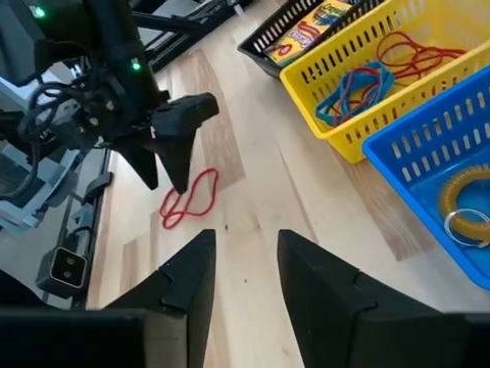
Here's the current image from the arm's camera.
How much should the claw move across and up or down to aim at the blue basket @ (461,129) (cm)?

right: 15.1 cm / up: 1.4 cm

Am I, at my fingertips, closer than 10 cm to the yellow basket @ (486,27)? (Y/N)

N

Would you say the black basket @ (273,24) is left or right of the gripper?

right

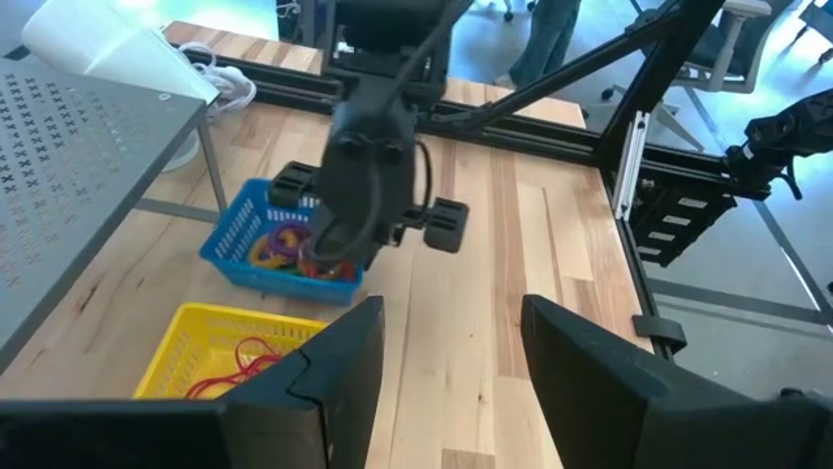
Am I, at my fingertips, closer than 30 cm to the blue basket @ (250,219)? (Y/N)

N

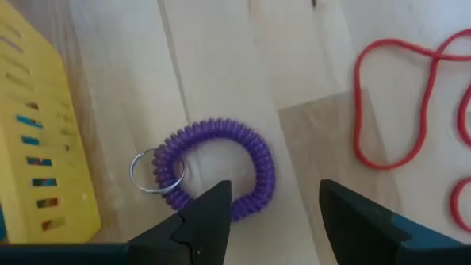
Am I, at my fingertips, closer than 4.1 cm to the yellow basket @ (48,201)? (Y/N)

N

